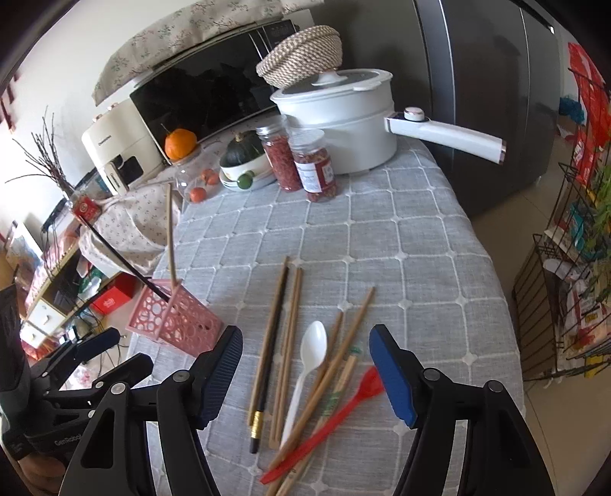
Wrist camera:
Seen from the camera, the red spoon @ (336, 412) lies at a depth of twenty centimetres.
Seen from the camera, the white spoon @ (309, 359) lies at a depth of twenty-five centimetres.
Seen from the camera, the black chopstick @ (123, 259) lies at a depth of twenty-four centimetres.
